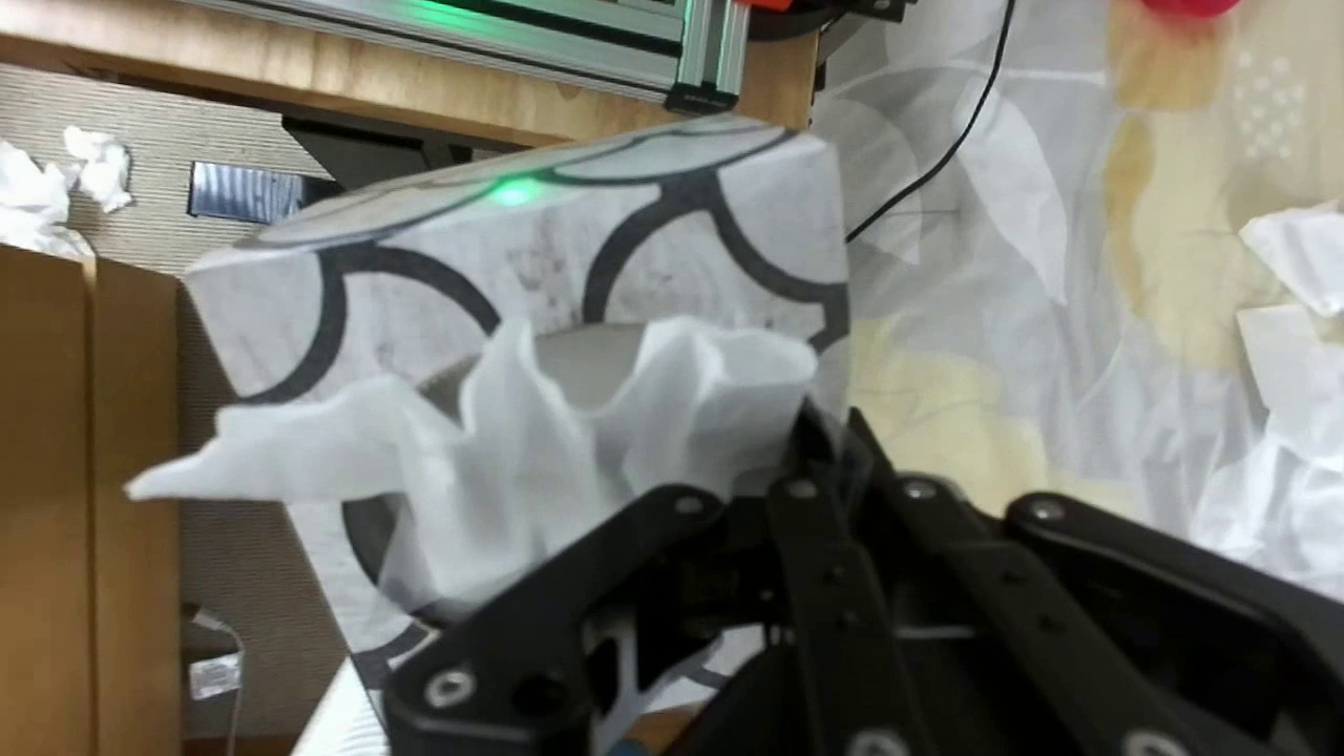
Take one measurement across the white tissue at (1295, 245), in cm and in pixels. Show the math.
Real size ≈ 8.0 cm
Opposite edges: (1289, 210), (1306, 303)
Apparent size = √((1306 − 1289)² + (303 − 210)²) = 95 px
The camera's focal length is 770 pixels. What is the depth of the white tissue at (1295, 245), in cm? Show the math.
Distance from the camera = focal length × real size / apparent size = 770 × 8.0 / 95 = 64.8 cm
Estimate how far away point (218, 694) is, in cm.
112.6
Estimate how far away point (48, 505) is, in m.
0.779
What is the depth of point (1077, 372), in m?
0.624
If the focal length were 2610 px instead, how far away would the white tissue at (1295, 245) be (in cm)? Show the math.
Distance from the camera = focal length × real size / apparent size = 2610 × 8.0 / 95 = 219.8 cm
